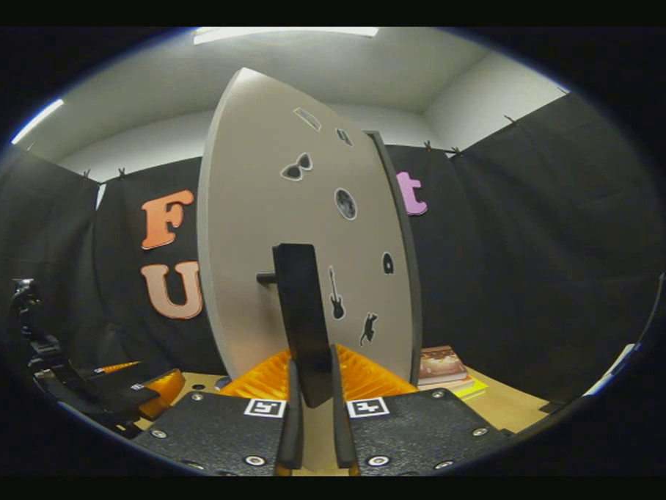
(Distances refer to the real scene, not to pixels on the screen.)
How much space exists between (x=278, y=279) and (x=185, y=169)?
45.72 inches

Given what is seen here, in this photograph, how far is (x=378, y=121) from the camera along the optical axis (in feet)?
5.923

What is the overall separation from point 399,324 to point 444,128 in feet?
7.369

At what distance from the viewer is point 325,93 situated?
1603 mm

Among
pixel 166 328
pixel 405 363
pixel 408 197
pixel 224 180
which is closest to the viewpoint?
pixel 224 180

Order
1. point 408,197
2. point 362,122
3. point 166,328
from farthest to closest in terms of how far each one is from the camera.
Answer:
point 362,122
point 408,197
point 166,328

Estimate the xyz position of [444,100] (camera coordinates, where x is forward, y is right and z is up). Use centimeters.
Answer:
(160.2, 109.2, 160.9)

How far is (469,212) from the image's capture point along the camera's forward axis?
3.560 feet

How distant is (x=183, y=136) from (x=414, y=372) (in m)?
1.963

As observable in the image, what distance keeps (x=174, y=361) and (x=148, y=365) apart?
153 mm

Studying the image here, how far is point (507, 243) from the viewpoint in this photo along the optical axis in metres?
0.926

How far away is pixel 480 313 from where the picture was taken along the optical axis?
99.7 centimetres

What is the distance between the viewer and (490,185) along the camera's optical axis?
97.5 centimetres

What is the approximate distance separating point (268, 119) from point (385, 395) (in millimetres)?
262

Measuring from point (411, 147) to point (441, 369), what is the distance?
1.198m

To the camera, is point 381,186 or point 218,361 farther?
point 218,361

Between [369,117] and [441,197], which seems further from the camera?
[369,117]

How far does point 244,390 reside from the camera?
8.6 cm

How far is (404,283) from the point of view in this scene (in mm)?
378

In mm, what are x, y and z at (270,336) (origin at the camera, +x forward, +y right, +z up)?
(143, -41, -66)

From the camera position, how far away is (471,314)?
0.985 metres

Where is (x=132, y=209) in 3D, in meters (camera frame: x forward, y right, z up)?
(0.810, -0.969, 0.239)
